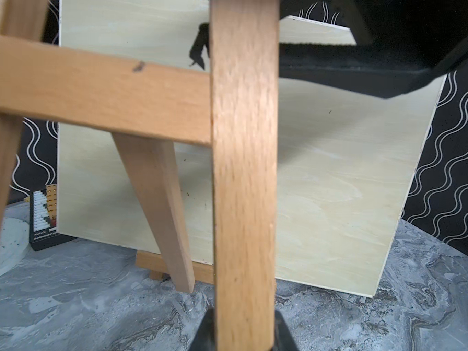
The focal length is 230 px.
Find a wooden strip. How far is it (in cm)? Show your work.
Position in the image: (244, 27)
Endpoints: (213, 205), (276, 205)
Span in the image = 276 - 213 = 63 px
Real span ≈ 1.8 cm
Depth = focal length × real span / span in the image = 230 × 1.8 / 63 = 6.6 cm
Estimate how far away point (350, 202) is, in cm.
29.1
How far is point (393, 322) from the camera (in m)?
0.349
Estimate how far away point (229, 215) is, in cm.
6.7
